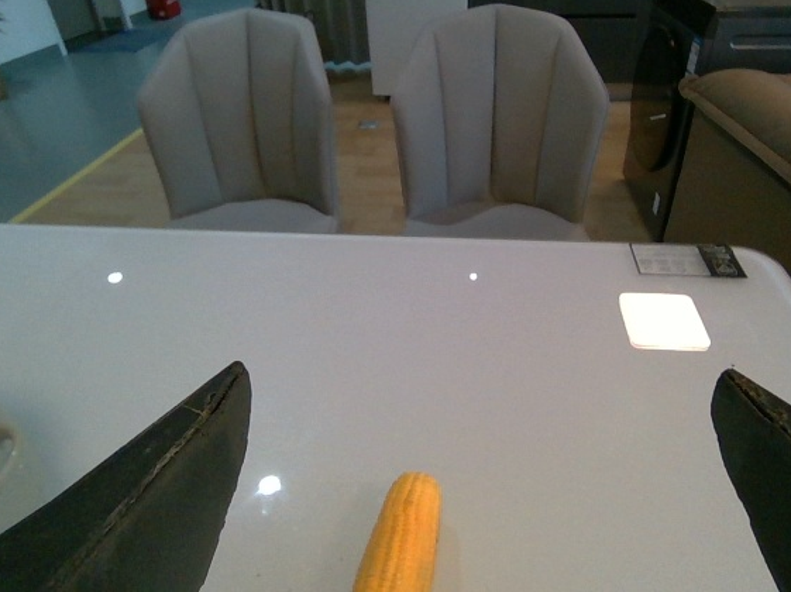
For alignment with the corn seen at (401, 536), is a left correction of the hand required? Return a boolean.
true
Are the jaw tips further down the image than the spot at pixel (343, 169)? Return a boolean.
true
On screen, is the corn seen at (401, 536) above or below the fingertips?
below
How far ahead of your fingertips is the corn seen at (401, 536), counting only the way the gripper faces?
6.1 in
